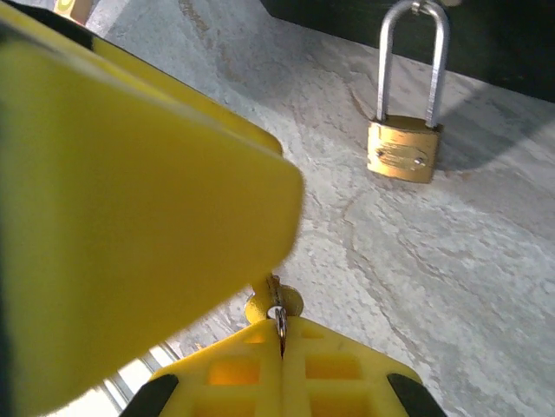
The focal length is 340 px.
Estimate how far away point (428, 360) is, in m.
0.147
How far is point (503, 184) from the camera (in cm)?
14.4
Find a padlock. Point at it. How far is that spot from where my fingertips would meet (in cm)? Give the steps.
Where the fingertips would meet: pixel (282, 337), depth ~ 9.3 cm
Padlock: pixel (403, 142), depth ~ 14.4 cm
Forward = object depth - fingertip depth = 14.4 - 9.3 = 5.1 cm
Right of the fingertips ~ 5.2 cm
Down from the fingertips ~ -6.4 cm
Straight-line distance = sqrt(forward**2 + right**2 + down**2) = sqrt(5.1**2 + 5.2**2 + (-6.4)**2) = 9.7 cm
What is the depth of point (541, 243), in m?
0.135
